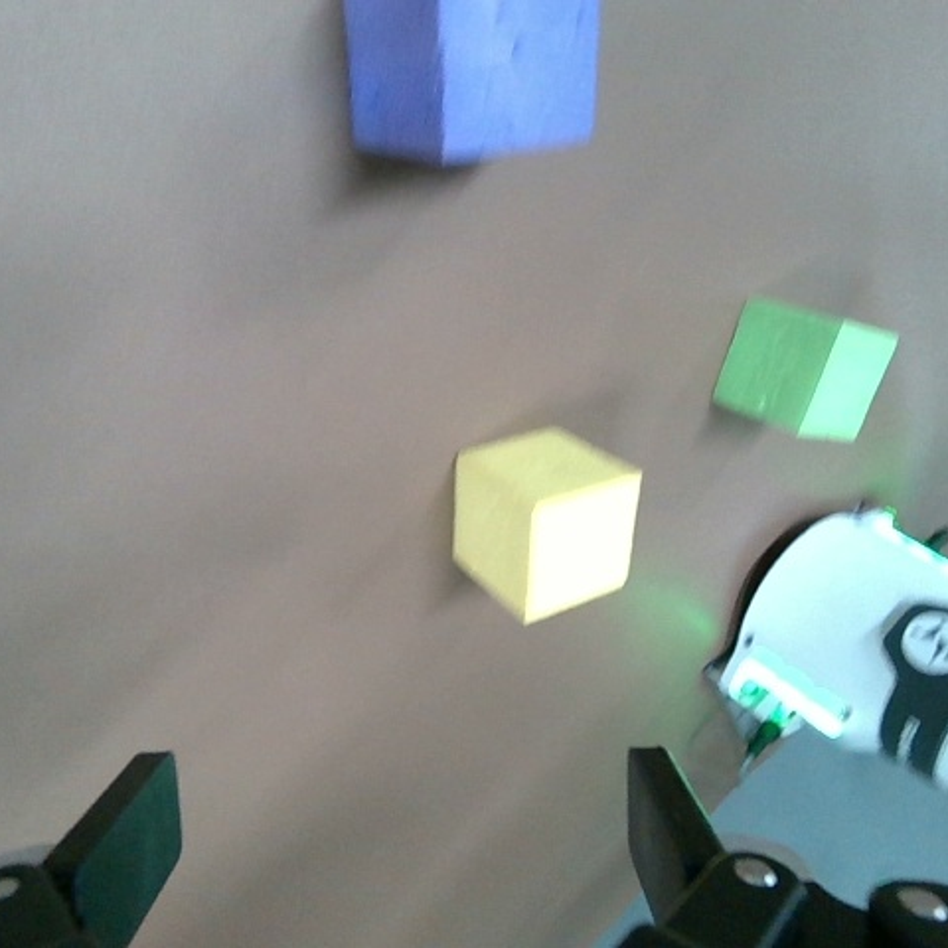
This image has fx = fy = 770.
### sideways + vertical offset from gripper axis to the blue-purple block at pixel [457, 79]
1.2 cm to the right; 17.0 cm up

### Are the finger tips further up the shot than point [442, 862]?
yes

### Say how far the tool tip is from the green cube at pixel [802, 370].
32.6 cm

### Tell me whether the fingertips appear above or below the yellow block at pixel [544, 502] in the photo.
below

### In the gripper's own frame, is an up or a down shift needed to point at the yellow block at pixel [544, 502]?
up

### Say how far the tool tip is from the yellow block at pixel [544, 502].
16.8 cm

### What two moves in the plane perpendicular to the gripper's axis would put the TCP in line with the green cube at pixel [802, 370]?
19.6 cm to the right; 8.8 cm up

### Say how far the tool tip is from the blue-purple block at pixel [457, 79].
18.9 cm

